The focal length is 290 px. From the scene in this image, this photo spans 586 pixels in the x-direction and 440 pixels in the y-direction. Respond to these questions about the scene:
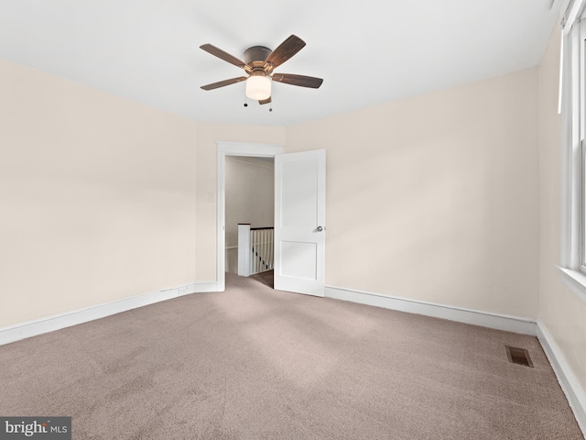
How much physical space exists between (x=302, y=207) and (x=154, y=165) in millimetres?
2058

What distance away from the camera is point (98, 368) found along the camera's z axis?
6.76 feet

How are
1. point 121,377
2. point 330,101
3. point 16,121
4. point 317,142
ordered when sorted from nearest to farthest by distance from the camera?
point 121,377, point 16,121, point 330,101, point 317,142

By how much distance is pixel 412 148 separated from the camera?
3305 mm

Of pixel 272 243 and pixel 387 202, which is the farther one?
pixel 272 243

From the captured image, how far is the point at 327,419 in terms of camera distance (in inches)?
60.5

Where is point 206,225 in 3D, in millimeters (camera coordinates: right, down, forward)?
(-1281, 75, 4227)

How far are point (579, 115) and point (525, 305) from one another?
1780mm

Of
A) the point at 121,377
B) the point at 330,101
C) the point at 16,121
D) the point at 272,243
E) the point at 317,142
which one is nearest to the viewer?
the point at 121,377

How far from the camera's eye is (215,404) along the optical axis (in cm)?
165

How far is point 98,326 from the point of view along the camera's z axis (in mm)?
2887

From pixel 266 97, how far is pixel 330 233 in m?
2.06

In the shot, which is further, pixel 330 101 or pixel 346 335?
pixel 330 101

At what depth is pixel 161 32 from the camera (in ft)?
7.09

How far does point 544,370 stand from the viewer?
202 cm

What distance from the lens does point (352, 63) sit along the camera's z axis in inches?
103

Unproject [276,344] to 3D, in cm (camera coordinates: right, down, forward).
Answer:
(-15, 108, 248)

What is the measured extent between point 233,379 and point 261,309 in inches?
59.7

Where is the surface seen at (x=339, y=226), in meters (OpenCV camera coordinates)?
(0.63, 0.09, 3.86)

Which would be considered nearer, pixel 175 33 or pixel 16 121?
pixel 175 33

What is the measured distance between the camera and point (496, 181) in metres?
2.81

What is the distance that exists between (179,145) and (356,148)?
8.03 feet

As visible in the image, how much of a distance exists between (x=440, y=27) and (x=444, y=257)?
214cm
